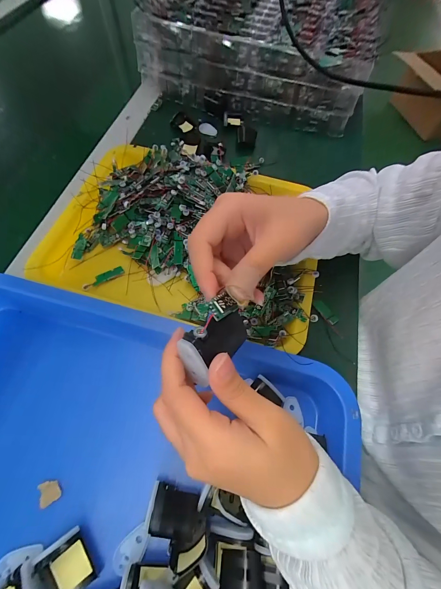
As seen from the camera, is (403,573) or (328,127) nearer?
(403,573)

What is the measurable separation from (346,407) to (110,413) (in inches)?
9.40

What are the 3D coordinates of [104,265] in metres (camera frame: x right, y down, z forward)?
(-0.152, -0.039, 0.340)

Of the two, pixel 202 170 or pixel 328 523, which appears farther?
pixel 202 170

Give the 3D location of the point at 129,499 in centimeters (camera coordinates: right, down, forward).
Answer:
(-8.3, 18.8, 23.8)

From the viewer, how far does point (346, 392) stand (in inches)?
9.92

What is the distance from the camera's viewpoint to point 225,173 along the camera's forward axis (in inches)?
14.23

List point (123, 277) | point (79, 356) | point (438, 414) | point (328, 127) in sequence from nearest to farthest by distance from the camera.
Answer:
point (438, 414) < point (79, 356) < point (123, 277) < point (328, 127)

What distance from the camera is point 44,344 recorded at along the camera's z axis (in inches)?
11.56

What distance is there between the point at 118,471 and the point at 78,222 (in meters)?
0.293

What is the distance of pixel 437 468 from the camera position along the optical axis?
0.642ft

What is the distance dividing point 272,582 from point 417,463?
148 mm

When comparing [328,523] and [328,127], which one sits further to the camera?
[328,127]

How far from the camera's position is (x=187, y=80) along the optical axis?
1.554ft

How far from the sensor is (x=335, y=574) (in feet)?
0.467

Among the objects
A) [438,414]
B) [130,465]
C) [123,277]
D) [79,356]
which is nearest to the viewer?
[438,414]

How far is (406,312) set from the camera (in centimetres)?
24.9

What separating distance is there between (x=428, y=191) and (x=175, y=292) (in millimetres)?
276

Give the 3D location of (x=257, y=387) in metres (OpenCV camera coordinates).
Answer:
(0.038, 0.095, 0.265)

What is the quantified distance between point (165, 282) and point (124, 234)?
9.0 centimetres

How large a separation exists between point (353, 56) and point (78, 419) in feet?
2.096

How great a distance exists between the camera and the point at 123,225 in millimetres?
343

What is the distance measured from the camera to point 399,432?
23.5 centimetres
